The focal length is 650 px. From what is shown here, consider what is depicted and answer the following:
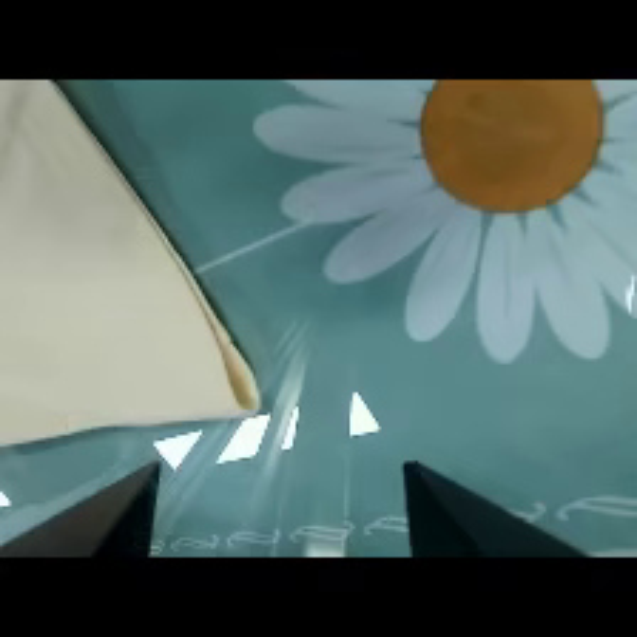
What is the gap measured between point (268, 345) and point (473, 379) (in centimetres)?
6.9

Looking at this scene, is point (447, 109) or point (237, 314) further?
point (237, 314)

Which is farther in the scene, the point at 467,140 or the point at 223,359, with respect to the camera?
the point at 223,359

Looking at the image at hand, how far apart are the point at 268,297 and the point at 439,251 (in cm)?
5.8

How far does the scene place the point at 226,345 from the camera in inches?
8.95

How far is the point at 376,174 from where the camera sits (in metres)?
0.17

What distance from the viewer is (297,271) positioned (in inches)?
7.97

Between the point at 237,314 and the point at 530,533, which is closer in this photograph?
the point at 530,533

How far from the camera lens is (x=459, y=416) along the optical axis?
21.4cm

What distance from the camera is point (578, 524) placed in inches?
8.79

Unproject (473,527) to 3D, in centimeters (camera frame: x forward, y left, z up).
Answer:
(14.8, -4.5, -3.9)

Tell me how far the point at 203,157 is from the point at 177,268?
4.0 cm

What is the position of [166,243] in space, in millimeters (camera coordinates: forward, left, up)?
(209, 35, 36)

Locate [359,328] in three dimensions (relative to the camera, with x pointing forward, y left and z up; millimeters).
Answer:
(207, -26, 8)

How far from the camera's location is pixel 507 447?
214 mm

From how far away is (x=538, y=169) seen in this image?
0.16m

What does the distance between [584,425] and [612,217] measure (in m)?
0.07

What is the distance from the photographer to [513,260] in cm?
17.4

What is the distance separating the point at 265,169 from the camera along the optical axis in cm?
18.5

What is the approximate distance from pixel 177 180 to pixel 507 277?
0.10 metres
